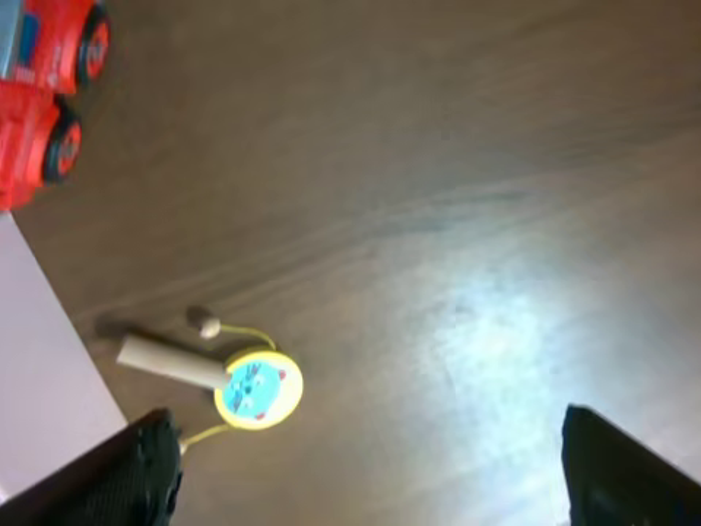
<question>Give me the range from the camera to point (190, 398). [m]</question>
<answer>0.272</answer>
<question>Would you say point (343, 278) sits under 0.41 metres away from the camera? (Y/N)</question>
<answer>Y</answer>
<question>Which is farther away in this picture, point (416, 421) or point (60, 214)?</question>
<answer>point (416, 421)</answer>
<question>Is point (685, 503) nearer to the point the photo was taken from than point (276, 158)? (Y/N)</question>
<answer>Y</answer>
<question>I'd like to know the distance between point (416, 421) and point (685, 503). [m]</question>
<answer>0.273</answer>
